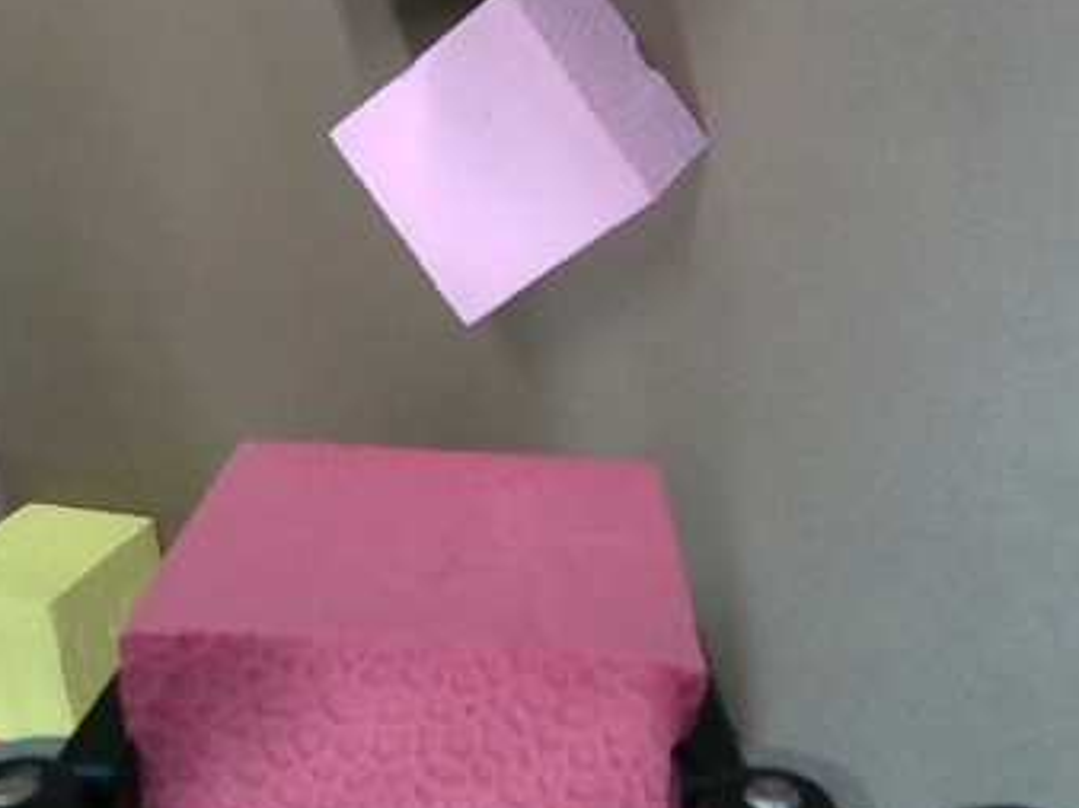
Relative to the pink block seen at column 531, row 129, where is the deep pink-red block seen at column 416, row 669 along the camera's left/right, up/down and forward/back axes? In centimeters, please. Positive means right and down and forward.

[-1.5, 7.1, -16.2]

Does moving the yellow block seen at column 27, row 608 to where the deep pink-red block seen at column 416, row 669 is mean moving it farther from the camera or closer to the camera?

closer

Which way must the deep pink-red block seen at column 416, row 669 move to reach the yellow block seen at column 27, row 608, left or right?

left

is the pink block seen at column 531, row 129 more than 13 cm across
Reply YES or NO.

NO.

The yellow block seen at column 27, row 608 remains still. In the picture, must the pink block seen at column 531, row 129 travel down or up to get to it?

down

